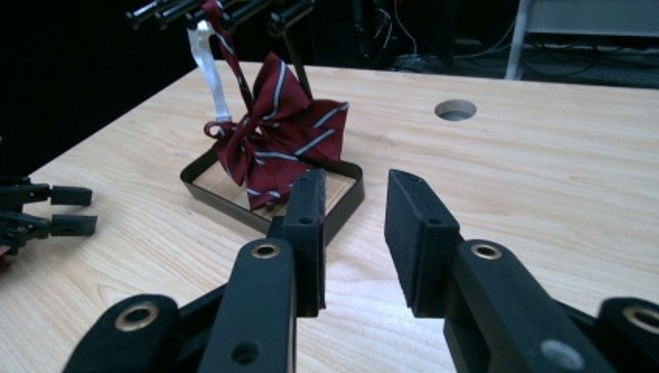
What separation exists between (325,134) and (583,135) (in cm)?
26.4

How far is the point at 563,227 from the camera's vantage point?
0.892 ft

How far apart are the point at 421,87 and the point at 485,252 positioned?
442mm

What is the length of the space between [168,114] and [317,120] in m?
0.376

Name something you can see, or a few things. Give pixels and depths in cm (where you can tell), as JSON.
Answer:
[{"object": "white strap", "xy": [204, 53], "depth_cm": 29.5}, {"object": "bow tie", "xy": [277, 128]}]

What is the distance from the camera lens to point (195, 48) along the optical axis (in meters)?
0.291

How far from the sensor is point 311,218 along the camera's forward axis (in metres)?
0.077

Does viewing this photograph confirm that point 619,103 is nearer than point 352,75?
Yes

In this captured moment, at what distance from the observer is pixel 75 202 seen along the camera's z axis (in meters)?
0.413

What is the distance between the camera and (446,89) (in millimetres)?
459

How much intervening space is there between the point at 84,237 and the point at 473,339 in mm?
441

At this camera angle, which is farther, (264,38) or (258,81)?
(264,38)

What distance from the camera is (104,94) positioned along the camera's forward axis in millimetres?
968

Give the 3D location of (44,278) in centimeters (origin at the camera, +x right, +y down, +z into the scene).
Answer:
(-29.4, 9.6, 34.6)

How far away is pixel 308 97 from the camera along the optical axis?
0.994 ft

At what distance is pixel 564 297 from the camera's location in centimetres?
23.3

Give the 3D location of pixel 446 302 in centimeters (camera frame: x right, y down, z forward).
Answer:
(2.7, 2.6, 7.7)

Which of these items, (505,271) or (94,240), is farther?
(94,240)
